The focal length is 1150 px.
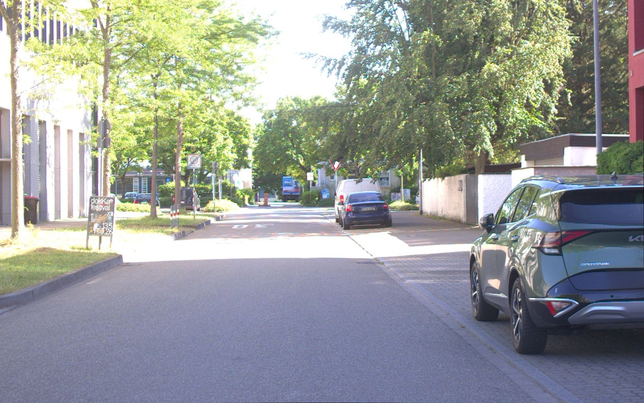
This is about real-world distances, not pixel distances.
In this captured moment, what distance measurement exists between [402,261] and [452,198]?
958 inches

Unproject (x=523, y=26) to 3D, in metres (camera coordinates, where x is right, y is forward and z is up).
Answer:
(6.96, 39.35, 5.81)

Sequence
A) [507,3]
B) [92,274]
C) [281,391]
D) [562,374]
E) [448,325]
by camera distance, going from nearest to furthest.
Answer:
[281,391], [562,374], [448,325], [92,274], [507,3]

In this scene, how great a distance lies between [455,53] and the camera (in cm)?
4261

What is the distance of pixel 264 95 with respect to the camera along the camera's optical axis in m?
61.6

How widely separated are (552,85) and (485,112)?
5.42 meters

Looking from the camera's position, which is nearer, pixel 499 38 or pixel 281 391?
pixel 281 391

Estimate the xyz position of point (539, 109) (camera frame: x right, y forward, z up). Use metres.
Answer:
(8.49, 44.45, 3.38)

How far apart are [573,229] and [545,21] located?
3034 centimetres

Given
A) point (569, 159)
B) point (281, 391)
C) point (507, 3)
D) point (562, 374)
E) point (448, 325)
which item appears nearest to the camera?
point (281, 391)

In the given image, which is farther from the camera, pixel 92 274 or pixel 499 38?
pixel 499 38

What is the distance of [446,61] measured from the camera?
41773 millimetres

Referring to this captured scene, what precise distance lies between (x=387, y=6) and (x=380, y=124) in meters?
4.28

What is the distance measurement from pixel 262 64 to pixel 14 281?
43756mm

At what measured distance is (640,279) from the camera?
973 centimetres

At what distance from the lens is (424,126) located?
37404 millimetres

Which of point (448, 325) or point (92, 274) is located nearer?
point (448, 325)

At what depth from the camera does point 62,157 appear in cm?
4963

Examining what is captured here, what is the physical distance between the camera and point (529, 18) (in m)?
38.4

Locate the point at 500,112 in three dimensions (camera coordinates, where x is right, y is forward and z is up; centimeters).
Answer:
(604, 3852, 285)

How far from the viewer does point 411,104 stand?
38188mm

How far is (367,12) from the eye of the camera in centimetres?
4046

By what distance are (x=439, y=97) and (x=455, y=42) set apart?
2.54 m
